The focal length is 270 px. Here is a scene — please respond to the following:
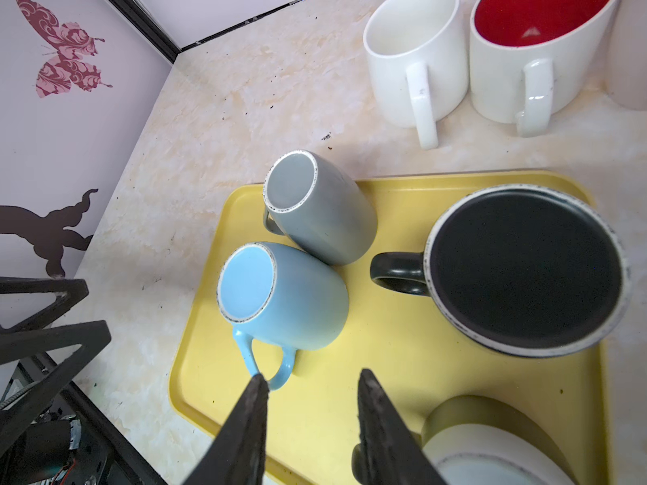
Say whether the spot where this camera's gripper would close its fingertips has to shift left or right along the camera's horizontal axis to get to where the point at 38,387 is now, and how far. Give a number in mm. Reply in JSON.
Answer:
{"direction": "left", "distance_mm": 162}

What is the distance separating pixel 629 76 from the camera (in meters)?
0.201

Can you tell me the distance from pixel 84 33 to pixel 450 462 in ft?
2.925

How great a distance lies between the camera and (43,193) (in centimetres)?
53.6

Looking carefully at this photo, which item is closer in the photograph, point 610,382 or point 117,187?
point 610,382

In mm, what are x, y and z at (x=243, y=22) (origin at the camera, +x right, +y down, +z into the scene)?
(-181, -461, 585)

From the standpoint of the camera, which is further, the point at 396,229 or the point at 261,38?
the point at 261,38

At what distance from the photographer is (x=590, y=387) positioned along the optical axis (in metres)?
0.180

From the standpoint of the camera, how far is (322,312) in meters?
0.228

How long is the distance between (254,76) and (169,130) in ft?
0.761

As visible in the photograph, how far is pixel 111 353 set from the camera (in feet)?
1.361

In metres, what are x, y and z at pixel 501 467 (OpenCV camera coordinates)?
(0.069, 0.082, 0.112)

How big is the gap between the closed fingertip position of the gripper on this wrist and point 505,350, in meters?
0.091

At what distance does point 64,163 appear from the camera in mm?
557

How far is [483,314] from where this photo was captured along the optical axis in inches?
5.34

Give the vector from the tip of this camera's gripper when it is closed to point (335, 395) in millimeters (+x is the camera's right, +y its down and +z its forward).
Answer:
(14, 80, 151)

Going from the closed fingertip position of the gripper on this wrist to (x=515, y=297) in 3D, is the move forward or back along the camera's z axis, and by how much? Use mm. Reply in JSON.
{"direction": "forward", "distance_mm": 36}

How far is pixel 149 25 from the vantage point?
0.644 m

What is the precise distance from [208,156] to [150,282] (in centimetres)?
21.8

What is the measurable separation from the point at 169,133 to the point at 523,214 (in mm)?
637

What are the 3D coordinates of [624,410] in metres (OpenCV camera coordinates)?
(0.179, 0.093, 0.173)

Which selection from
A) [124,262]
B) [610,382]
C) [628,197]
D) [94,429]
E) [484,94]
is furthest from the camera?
[124,262]

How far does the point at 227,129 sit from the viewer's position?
46.3 cm

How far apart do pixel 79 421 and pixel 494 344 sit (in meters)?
0.535

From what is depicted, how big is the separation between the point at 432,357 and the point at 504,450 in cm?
10.6

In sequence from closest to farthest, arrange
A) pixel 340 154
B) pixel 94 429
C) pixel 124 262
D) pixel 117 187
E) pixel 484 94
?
pixel 484 94 → pixel 340 154 → pixel 94 429 → pixel 124 262 → pixel 117 187
